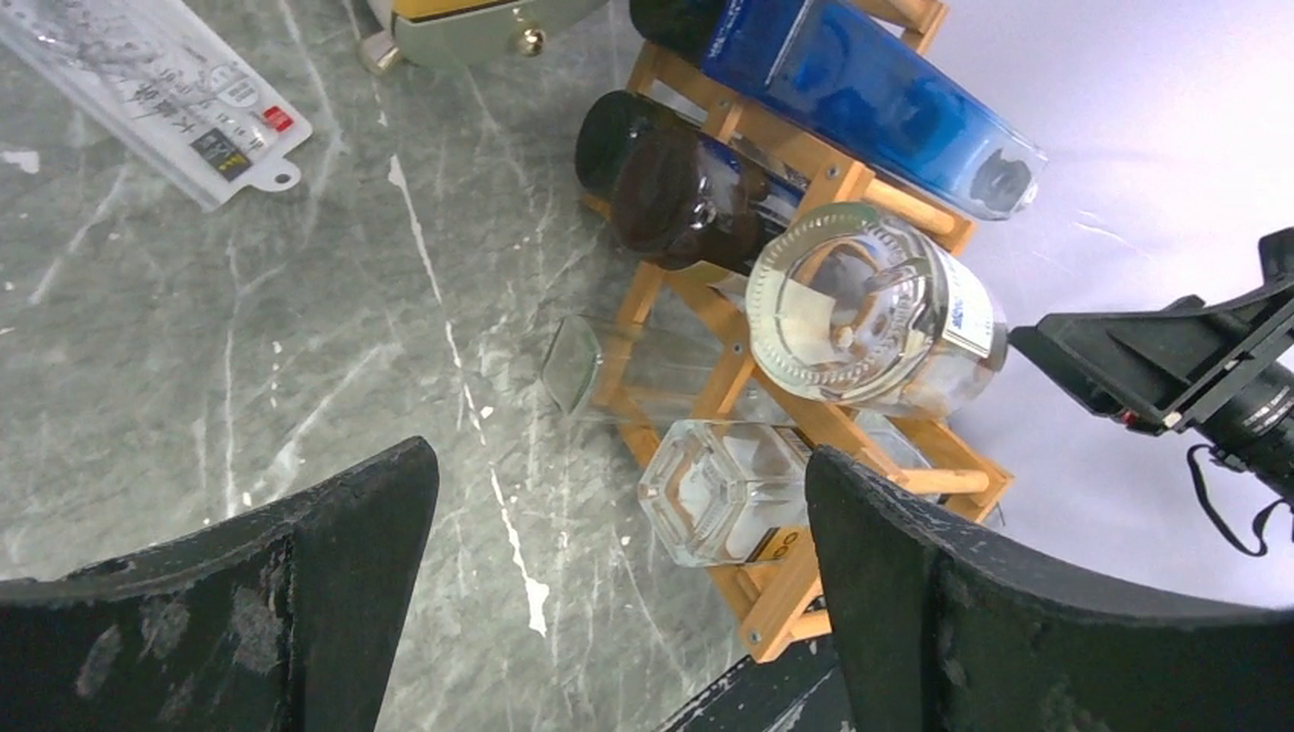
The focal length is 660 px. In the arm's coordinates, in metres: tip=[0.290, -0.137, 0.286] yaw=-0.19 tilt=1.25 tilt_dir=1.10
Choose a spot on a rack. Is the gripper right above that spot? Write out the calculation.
Rack: at (769, 590)
Spot straight below the gripper: (311, 502)
Gap right in the picture: about 0.184 m
Gap up in the picture: about -0.044 m
Picture right, in the arm's axes = (cos(yaw), sin(yaw)) = (cos(-0.19), sin(-0.19)) = (0.982, -0.189)
Picture up, in the arm's axes = (-sin(yaw), cos(yaw)) = (0.189, 0.982)
Move = gap right * picture right + gap up * picture up = 0.184 * (0.982, -0.189) + (-0.044) * (0.189, 0.982) = (0.172, -0.078) m
Goal = tip + move = (0.290, -0.137) + (0.172, -0.078) = (0.462, -0.215) m
Distance to move = sqrt(0.172^2 + (-0.078)^2) = 0.189 m
Lined up (within 0.02 m)? 0.189 >= 0.02, so no
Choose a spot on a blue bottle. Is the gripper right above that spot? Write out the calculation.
Blue bottle: at (801, 54)
Spot straight below the gripper: (311, 502)
Gap right in the picture: about 0.139 m
Gap up in the picture: about 0.210 m
Picture right, in the arm's axes = (cos(yaw), sin(yaw)) = (cos(-0.19), sin(-0.19)) = (0.982, -0.189)
Picture up, in the arm's axes = (-sin(yaw), cos(yaw)) = (0.189, 0.982)
Move = gap right * picture right + gap up * picture up = 0.139 * (0.982, -0.189) + 0.210 * (0.189, 0.982) = (0.176, 0.180) m
Goal = tip + move = (0.290, -0.137) + (0.176, 0.180) = (0.466, 0.043) m
Distance to move = sqrt(0.176^2 + 0.180^2) = 0.252 m
Lined up (within 0.02 m)? 0.252 >= 0.02, so no
